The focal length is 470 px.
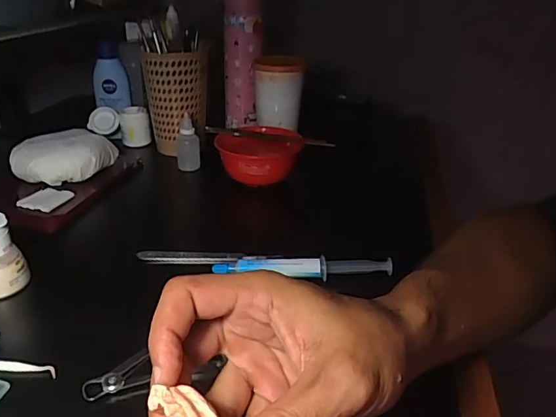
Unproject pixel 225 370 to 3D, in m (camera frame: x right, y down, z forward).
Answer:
(-0.027, 0.083, 0.240)

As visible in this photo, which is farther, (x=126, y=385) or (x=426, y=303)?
(x=126, y=385)

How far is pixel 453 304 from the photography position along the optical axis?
0.29 m

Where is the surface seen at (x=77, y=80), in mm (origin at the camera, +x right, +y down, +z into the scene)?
(-350, -224, 800)

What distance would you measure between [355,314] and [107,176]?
46.0 centimetres

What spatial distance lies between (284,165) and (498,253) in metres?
0.27

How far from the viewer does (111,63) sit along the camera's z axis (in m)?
0.69

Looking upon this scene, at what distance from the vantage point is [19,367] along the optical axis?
31.6 centimetres

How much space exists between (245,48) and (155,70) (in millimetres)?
161

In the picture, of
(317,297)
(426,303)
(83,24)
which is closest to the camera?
(317,297)

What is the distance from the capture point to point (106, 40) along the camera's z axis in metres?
0.66

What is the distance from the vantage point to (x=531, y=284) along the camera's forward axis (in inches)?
13.32

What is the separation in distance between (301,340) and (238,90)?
22.66 inches

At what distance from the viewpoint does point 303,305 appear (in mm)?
228

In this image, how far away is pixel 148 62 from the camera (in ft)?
1.99

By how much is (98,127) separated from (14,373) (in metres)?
0.45

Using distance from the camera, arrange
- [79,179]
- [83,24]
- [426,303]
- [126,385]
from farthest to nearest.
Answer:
[83,24]
[79,179]
[126,385]
[426,303]

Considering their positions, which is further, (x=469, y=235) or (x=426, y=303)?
(x=469, y=235)

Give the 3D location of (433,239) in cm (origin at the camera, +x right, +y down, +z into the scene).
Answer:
(29.2, 5.8, 91.0)

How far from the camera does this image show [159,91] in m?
0.62

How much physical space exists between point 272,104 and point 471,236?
0.39 metres

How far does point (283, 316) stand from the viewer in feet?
0.74

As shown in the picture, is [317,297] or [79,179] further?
[79,179]
